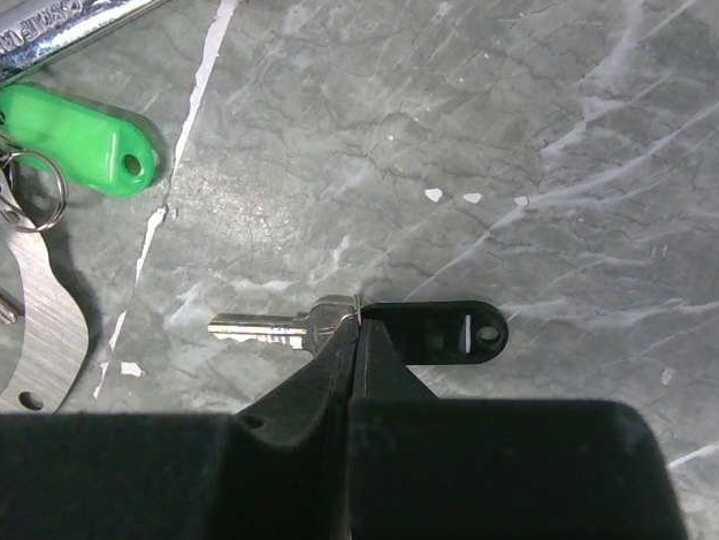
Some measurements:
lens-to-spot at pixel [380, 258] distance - 15 cm
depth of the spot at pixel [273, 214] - 15 cm
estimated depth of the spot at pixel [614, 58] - 12 cm
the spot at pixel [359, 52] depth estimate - 13 cm
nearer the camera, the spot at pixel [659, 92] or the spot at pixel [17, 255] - the spot at pixel [659, 92]
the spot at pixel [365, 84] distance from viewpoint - 13 cm
